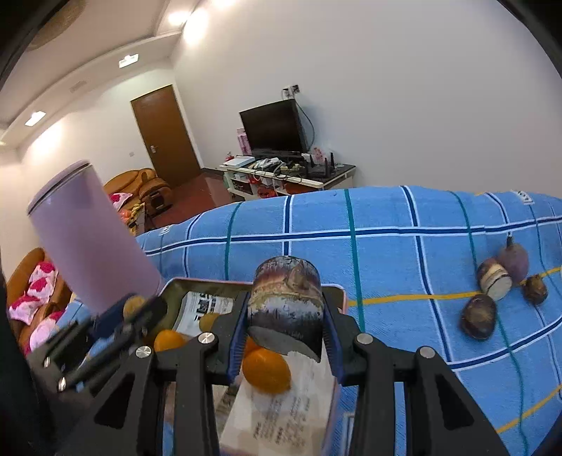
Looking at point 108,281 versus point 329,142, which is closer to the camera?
point 108,281

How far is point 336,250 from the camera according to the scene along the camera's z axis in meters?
0.237

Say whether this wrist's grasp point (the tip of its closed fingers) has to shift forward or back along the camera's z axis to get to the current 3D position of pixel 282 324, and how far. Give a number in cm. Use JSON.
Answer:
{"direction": "back", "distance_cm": 4.5}

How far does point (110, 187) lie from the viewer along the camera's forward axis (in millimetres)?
2643

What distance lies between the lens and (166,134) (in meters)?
3.331

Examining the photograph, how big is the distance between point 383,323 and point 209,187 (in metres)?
3.507

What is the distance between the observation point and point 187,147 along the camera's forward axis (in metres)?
3.710

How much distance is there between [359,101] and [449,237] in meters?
1.282

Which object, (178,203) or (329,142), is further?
(178,203)

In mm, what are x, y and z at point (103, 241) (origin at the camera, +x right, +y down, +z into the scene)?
(-221, 0, 195)

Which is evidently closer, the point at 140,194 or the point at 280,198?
the point at 280,198

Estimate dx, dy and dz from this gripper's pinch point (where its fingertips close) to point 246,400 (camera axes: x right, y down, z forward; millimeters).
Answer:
(-34, 102, 19)

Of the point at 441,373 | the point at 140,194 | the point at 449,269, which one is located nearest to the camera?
the point at 441,373

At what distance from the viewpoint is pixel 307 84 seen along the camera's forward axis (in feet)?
4.192

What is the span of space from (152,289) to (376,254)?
0.301 m

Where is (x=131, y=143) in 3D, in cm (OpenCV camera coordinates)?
(-279.9, -181.8, 293.7)

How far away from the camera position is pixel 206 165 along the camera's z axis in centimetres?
382.4

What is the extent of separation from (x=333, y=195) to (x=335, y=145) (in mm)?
1387

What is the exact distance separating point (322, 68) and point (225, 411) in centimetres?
168.0

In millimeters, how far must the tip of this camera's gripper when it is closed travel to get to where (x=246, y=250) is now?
148

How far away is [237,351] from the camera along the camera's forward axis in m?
0.076

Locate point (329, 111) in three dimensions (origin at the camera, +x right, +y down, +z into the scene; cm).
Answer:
(32.3, -92.5, 130.9)

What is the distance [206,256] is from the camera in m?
0.282

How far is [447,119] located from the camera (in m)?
0.743

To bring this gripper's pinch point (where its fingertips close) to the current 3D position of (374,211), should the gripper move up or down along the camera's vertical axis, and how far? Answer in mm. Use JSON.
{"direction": "up", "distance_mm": 72}

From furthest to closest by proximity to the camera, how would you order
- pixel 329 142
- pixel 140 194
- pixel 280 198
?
pixel 140 194 > pixel 329 142 > pixel 280 198

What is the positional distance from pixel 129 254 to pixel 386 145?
139.2 centimetres
